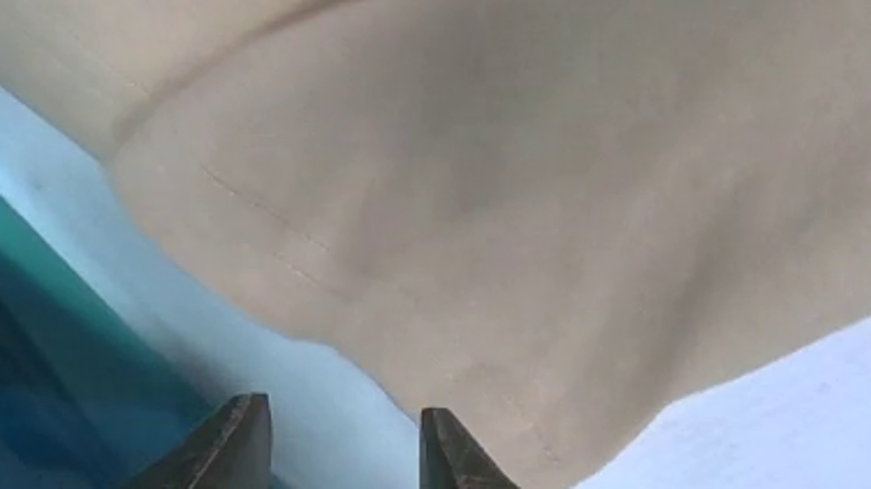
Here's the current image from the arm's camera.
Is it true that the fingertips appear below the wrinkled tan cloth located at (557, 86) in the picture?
yes
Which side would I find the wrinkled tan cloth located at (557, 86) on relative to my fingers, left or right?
right
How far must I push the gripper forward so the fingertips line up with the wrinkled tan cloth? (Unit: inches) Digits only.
2.1
